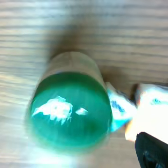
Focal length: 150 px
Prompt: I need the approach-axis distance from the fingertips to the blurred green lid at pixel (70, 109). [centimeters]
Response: 2.4 cm

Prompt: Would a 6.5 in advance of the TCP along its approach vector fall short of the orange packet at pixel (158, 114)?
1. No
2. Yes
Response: 1

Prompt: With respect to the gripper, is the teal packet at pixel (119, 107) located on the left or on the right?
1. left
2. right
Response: 2

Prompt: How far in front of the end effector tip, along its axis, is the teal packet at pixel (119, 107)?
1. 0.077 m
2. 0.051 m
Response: 1

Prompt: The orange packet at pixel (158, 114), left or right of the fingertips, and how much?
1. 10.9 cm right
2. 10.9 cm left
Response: 1

